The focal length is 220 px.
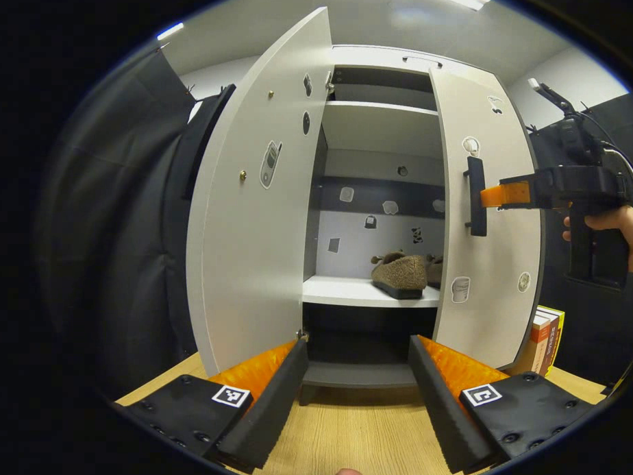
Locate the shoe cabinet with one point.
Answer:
[380, 57]

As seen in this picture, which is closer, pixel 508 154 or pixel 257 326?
pixel 257 326

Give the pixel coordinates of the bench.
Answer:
(358, 437)

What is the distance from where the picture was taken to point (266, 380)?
9.0cm

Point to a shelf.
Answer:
[358,292]

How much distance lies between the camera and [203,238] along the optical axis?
0.124 metres

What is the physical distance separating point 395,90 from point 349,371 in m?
0.871

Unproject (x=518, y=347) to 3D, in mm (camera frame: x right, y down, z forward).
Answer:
(444, 294, 278)

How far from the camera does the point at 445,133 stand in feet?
1.050

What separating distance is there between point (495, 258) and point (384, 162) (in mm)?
474

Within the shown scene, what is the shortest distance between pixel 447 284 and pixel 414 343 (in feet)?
0.815

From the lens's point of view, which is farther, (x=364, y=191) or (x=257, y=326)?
(x=364, y=191)

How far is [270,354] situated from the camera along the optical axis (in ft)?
0.394

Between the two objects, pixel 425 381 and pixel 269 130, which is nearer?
pixel 425 381

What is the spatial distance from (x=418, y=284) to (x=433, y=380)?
294 millimetres

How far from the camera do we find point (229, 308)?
0.502 feet

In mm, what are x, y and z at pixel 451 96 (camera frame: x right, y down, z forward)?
(278, -367, 322)

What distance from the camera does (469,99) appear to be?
0.313 m

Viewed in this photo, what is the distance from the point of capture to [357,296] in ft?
1.285

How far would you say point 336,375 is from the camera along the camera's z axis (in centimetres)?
41.7
